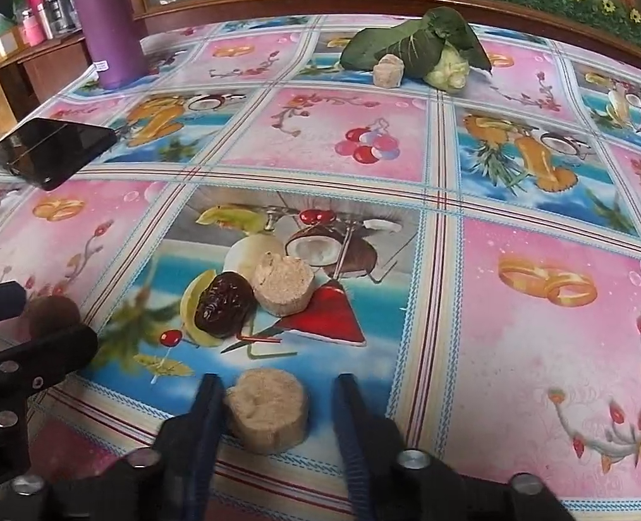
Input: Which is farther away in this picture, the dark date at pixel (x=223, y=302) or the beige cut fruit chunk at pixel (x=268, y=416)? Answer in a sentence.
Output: My answer is the dark date.
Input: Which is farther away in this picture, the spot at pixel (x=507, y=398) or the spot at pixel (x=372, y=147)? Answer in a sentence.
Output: My answer is the spot at pixel (x=372, y=147).
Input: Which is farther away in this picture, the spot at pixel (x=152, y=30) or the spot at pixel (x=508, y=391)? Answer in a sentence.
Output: My answer is the spot at pixel (x=152, y=30).
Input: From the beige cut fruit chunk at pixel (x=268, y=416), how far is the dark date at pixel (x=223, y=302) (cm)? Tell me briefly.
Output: Roughly 4.8cm.
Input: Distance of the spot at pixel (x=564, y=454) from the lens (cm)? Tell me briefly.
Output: Around 10.6cm.
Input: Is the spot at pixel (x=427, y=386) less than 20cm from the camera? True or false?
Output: True
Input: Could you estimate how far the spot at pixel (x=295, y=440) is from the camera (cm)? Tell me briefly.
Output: Somewhere near 11.4cm.
